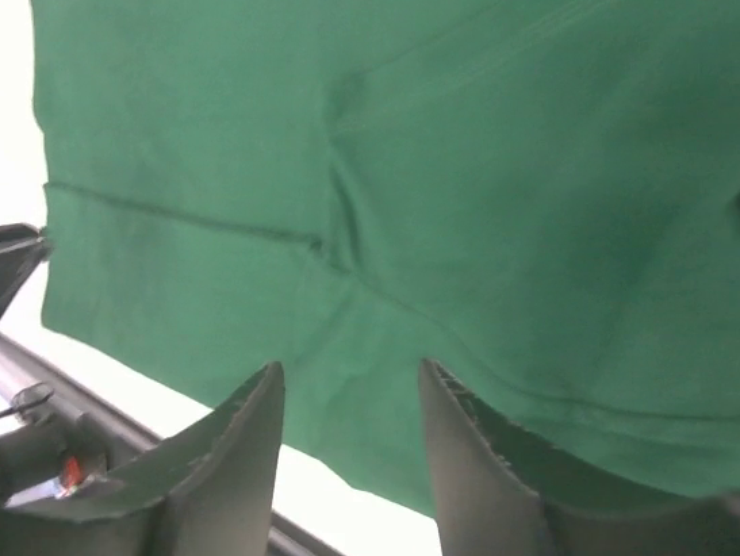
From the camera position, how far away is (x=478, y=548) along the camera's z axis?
86 mm

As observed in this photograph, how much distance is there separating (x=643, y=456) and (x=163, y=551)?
0.690 ft

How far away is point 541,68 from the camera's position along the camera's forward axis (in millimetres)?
218

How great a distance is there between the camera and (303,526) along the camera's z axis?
35.2cm

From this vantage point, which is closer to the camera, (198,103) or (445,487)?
(445,487)

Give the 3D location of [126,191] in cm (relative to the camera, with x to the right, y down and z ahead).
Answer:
(-19.3, -6.8, 41.4)

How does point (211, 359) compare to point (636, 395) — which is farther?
point (211, 359)

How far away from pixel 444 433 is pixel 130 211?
375 mm

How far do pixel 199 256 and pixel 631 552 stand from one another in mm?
359

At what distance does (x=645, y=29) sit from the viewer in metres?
0.196

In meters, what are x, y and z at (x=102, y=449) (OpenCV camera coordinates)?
(-0.255, 0.164, 0.495)

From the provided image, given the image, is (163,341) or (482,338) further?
(163,341)

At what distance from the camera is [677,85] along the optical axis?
197 millimetres

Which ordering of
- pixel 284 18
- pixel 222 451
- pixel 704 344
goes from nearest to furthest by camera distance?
pixel 222 451 < pixel 704 344 < pixel 284 18

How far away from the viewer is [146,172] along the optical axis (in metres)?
0.395

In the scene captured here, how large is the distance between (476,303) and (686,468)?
10.5 cm

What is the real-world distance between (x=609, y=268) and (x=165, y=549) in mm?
197

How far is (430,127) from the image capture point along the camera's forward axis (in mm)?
254

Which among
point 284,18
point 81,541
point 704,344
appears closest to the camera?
point 81,541

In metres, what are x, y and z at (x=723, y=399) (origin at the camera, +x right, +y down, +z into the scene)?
(0.131, 0.045, 0.201)

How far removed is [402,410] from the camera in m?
0.290

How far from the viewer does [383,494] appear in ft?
1.012

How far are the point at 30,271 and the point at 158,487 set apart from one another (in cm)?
30.8
